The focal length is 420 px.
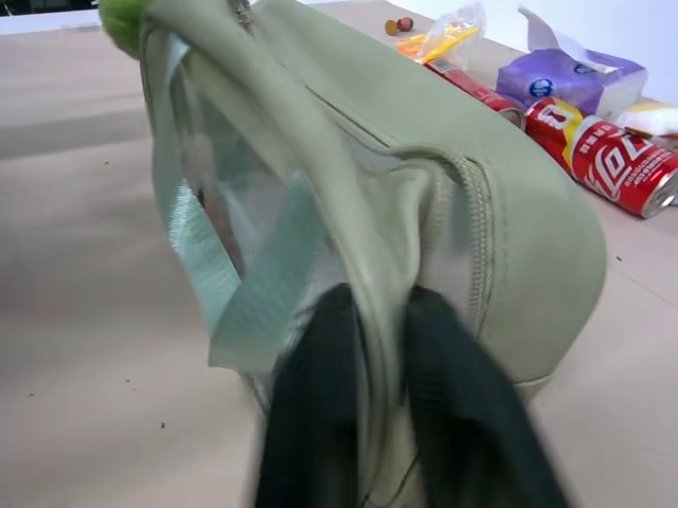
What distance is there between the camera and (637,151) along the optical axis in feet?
1.143

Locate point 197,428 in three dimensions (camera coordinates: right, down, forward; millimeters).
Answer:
(-67, 85, 205)

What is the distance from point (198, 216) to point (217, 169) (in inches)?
0.94

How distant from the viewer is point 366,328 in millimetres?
80

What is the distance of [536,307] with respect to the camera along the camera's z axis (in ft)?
0.340

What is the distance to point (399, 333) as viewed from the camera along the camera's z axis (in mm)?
81

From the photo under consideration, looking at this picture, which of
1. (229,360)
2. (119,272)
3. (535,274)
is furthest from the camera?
(119,272)

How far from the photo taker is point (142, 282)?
0.890 feet

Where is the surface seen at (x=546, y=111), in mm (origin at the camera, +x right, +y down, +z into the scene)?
(204, -138, 404)

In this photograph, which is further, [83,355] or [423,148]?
[83,355]

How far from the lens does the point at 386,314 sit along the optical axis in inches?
3.18

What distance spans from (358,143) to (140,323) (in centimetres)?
19.1

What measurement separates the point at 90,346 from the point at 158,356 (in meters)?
0.039

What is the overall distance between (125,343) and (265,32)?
18.0cm

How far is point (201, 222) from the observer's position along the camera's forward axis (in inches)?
7.77

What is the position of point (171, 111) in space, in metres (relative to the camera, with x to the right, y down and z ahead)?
(-0.075, -0.065, 0.191)

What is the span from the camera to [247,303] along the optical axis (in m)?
0.125

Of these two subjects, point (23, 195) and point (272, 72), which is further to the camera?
point (23, 195)

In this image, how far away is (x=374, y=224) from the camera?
9.2 centimetres

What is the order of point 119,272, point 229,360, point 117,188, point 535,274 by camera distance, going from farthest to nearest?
point 117,188, point 119,272, point 229,360, point 535,274

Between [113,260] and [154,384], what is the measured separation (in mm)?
105

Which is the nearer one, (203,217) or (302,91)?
(302,91)

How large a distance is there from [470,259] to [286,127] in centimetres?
5.6
